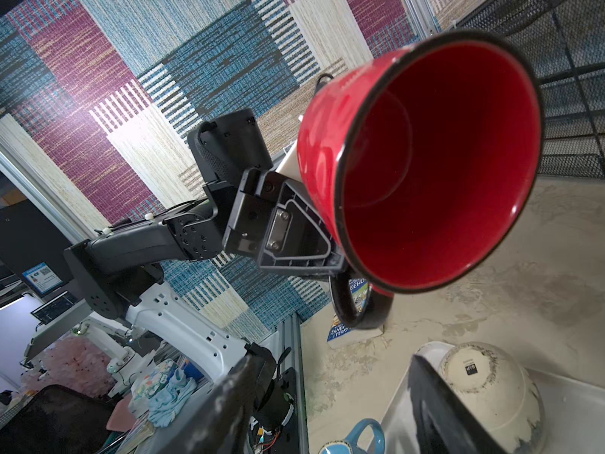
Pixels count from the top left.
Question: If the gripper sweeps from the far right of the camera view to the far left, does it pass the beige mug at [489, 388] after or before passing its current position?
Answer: before

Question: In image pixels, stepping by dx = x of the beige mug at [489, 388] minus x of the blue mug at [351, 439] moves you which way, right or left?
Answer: right

